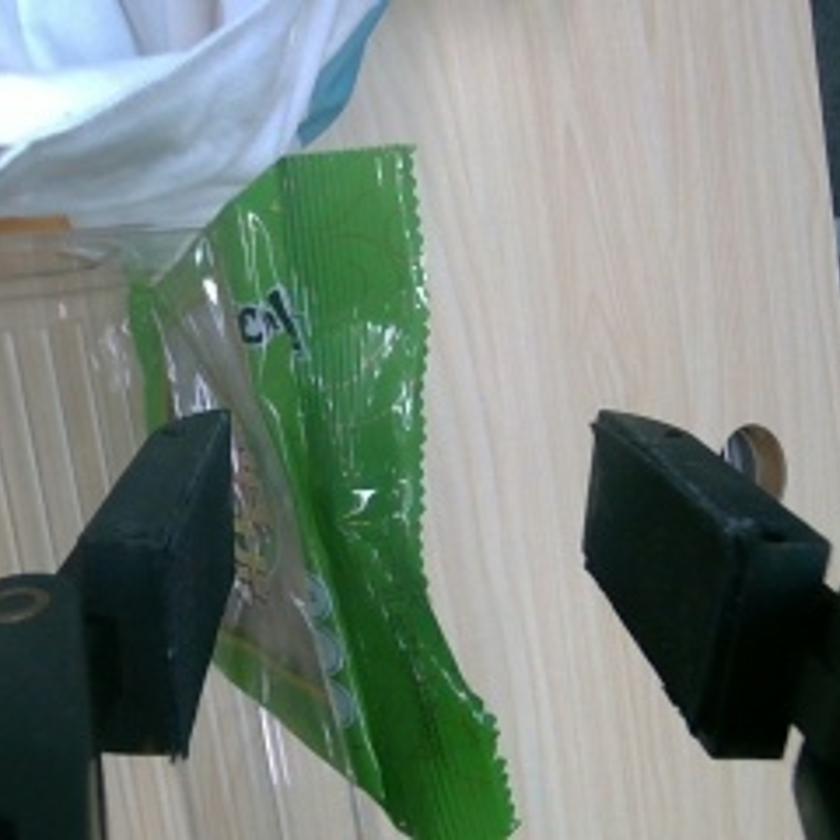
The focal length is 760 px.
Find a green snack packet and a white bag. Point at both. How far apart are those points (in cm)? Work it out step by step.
Green snack packet: at (281, 323), depth: about 12.5 cm
White bag: at (103, 113), depth: about 14.5 cm
Gap across the image: about 5.6 cm
Depth gap = 14.5 - 12.5 = 2.0 cm
Total distance = sqrt(gap across the image^2 + depth gap^2) = sqrt(5.6^2 + 2.0^2) = 5.9 cm
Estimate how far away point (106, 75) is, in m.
0.181
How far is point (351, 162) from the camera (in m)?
0.118
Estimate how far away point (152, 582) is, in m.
0.070
